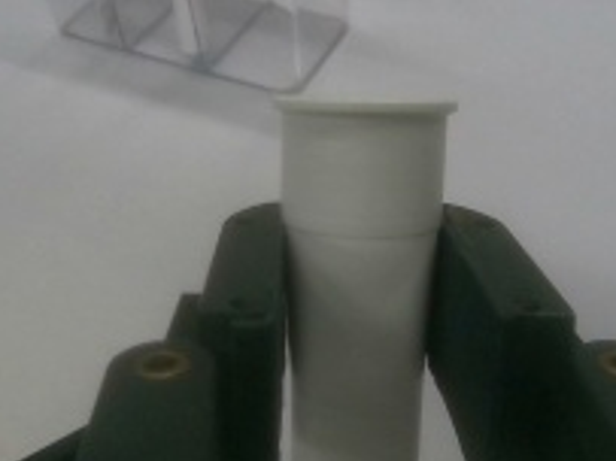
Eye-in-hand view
Of the point at 332,365 and the point at 31,71, which sits deeper in the scene?
Answer:
point at 31,71
Of the point at 326,165 and the point at 59,219, which is a longer way from the camera?
Answer:
point at 59,219
Compare the point at 383,95 with the point at 581,410: which one is closer to the camera?
Answer:
point at 581,410
Estimate depth: the point at 135,335. [centimeters] Just the number.
Answer:
20.2
how far the point at 326,165 from the point at 31,71
[centimeters] Just the number.
Answer:
25.3
